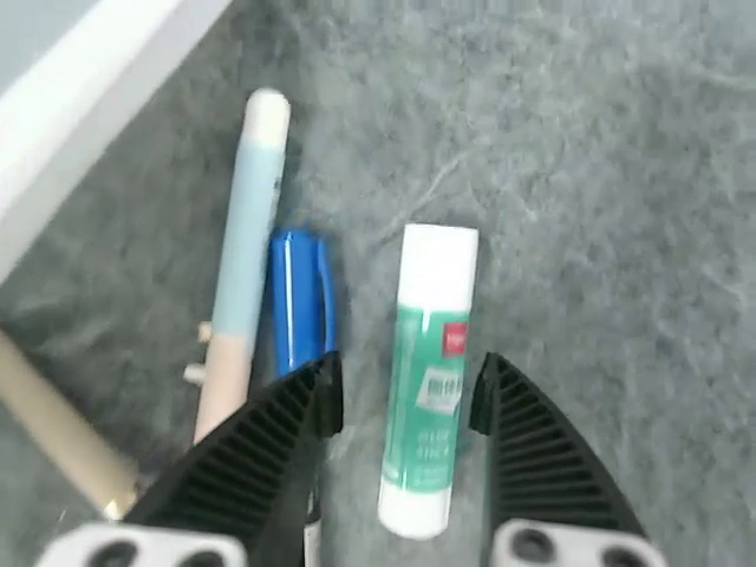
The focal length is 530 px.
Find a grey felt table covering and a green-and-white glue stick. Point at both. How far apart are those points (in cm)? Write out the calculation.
Grey felt table covering: pixel (581, 130), depth ≈ 15.2 cm
Green-and-white glue stick: pixel (440, 254), depth ≈ 14.0 cm
Gap across the image ≈ 5.5 cm
Depth gap = 15.2 - 14.0 = 1.2 cm
Total distance = sqrt(gap across the image^2 + depth gap^2) = sqrt(5.5^2 + 1.2^2) = 5.6 cm
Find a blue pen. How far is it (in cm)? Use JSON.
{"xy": [302, 289], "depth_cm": 14.3}
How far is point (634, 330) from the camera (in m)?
0.159
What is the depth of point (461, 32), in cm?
14.9
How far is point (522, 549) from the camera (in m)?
0.074
